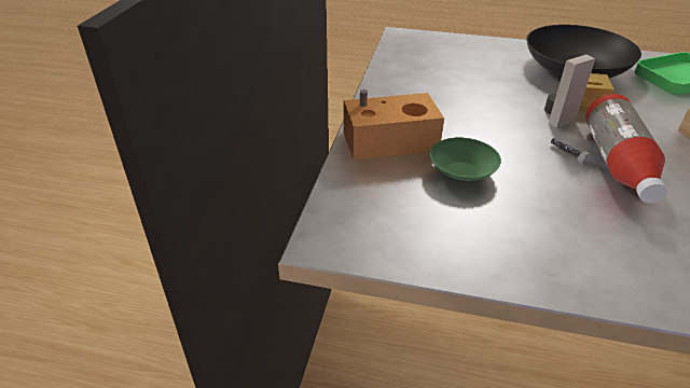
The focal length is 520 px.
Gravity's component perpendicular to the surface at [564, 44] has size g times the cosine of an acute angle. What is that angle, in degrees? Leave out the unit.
38
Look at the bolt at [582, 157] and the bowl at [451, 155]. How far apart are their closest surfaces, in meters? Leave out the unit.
0.106
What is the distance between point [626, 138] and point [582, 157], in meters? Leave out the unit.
0.064
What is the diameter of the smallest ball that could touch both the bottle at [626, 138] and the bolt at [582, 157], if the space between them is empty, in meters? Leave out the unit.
0.015
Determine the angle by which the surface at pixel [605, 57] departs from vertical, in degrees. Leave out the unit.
57
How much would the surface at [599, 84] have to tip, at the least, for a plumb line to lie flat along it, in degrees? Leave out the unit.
87
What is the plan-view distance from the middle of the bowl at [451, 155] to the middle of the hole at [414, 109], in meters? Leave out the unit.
0.096
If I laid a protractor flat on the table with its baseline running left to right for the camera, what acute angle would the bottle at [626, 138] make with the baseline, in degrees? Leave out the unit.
84
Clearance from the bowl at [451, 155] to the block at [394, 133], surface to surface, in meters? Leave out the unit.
0.008
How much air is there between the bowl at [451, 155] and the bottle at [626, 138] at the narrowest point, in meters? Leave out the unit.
0.140
